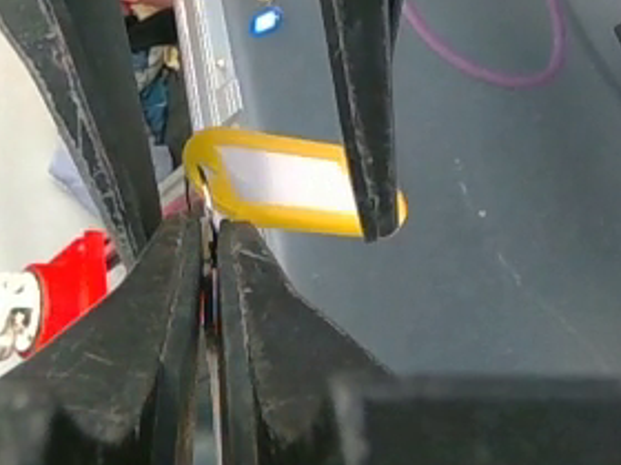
the depth at the point at column 546, row 229? Use a full sentence. -> The point at column 546, row 229 is at a depth of 57.3 centimeters.
please estimate depth for the point at column 222, row 255
Use a full sentence. -> The point at column 222, row 255 appears at a camera distance of 11.9 centimeters.
Camera distance of the point at column 313, row 273? Use a full sentence. -> The point at column 313, row 273 lies at roughly 74.4 centimeters from the camera.
Estimate how far from the lens the point at column 338, row 47 is. Use a full sentence. -> From where the picture was taken, the point at column 338, row 47 is about 12.7 centimeters away.
Compare the depth of the point at column 557, row 49 and the point at column 149, row 251. Which is farther? Use a full sentence. -> Of the two, the point at column 557, row 49 and the point at column 149, row 251, the farther is the point at column 557, row 49.
Looking at this photo, what's the depth of the point at column 608, row 266? Use a full sentence. -> The depth of the point at column 608, row 266 is 53.8 centimeters.
